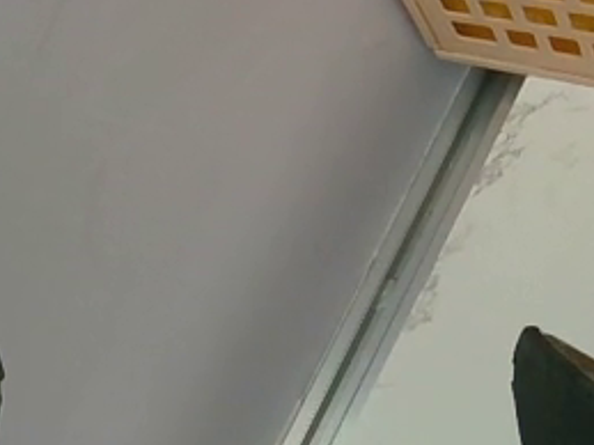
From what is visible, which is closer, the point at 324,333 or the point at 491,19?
the point at 491,19

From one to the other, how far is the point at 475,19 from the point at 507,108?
2.05 inches

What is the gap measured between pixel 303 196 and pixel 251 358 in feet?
0.265

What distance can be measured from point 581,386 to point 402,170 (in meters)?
0.368

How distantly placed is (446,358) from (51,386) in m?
0.172

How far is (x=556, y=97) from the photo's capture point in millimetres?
428

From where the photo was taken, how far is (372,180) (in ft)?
1.518

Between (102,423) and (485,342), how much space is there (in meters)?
0.167

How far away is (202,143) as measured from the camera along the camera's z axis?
35.6 centimetres

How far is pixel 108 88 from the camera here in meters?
0.311

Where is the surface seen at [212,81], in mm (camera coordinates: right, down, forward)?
(-33, -55, 351)

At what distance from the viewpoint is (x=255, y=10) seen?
358 mm

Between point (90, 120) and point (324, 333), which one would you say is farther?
point (324, 333)

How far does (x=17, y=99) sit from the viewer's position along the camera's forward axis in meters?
0.283

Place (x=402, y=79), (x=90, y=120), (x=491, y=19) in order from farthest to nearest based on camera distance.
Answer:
(x=402, y=79)
(x=491, y=19)
(x=90, y=120)

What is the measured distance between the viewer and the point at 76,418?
345 millimetres

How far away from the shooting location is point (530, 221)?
409 millimetres

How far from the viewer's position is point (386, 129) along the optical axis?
0.458 m

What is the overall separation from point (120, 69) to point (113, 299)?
88mm

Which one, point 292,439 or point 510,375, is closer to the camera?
point 510,375

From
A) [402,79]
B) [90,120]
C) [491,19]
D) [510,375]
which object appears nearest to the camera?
[90,120]

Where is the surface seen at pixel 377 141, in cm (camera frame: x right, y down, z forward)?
(4.0, -4.1, 45.6)

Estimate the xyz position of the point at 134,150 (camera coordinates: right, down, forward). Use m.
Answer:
(-0.060, -0.026, 0.329)
